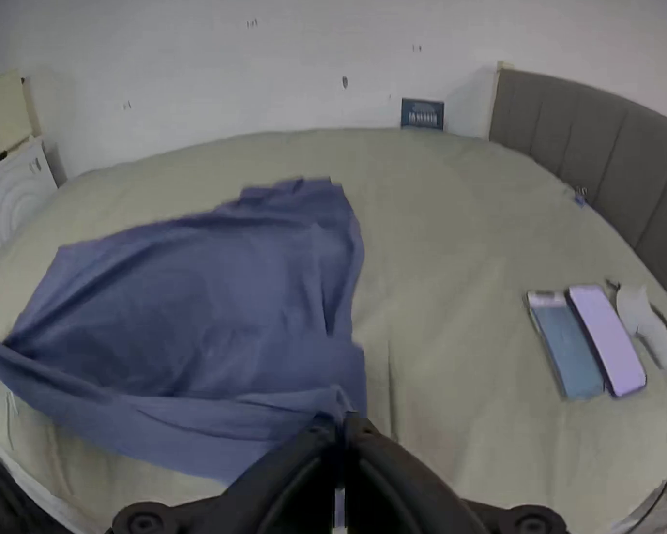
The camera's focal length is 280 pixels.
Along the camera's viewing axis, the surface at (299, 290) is 29 centimetres out.
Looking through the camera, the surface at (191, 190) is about 56 centimetres away.
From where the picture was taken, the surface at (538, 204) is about 44 centimetres away.
